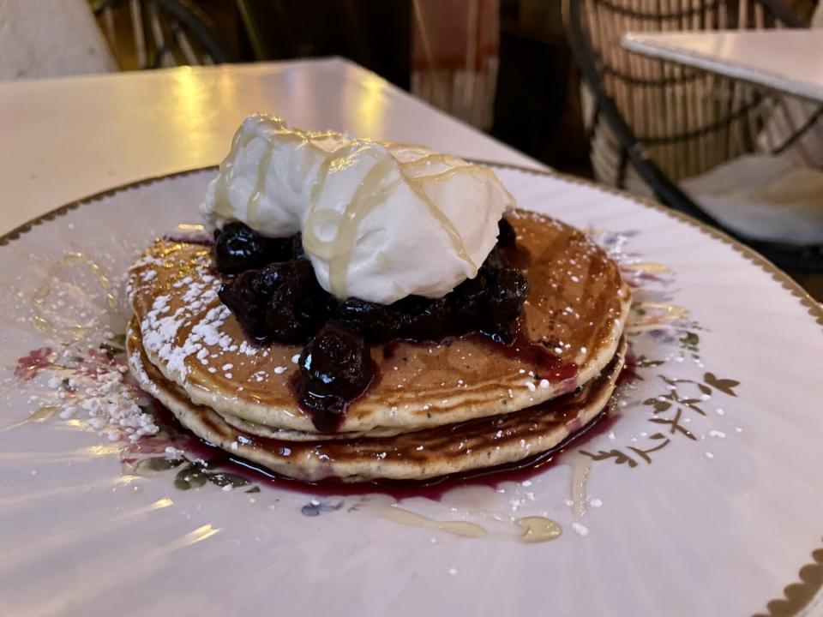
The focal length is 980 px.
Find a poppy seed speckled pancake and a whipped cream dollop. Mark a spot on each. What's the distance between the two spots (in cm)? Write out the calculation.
Poppy seed speckled pancake: at (398, 448), depth ~ 26.2 cm
Whipped cream dollop: at (360, 207), depth ~ 26.1 cm
Gap in the image plane ~ 6.5 cm
Depth gap = 26.2 - 26.1 = 0.1 cm
Distance = sqrt(gap in the image plane**2 + depth gap**2) = sqrt(6.5**2 + 0.1**2) = 6.5 cm
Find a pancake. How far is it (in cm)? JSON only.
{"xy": [403, 368], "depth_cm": 26.9}
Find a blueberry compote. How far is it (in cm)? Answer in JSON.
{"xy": [355, 321], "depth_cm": 26.3}
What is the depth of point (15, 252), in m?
0.322
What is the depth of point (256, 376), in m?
0.265
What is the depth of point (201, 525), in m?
0.237
